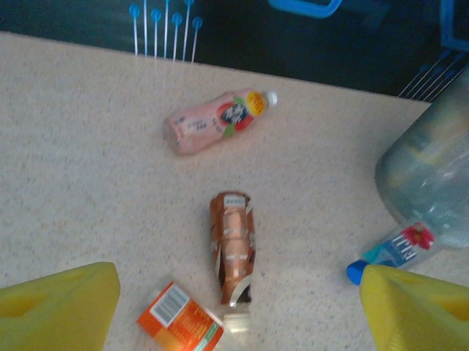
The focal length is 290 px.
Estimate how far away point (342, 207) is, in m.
0.48
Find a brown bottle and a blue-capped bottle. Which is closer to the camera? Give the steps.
Brown bottle: pixel (233, 245), depth ≈ 34.3 cm
Blue-capped bottle: pixel (396, 247), depth ≈ 39.4 cm
Compare the depths: 34.3 < 39.4
Answer: brown bottle
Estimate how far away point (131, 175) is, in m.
0.42
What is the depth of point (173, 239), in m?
0.38
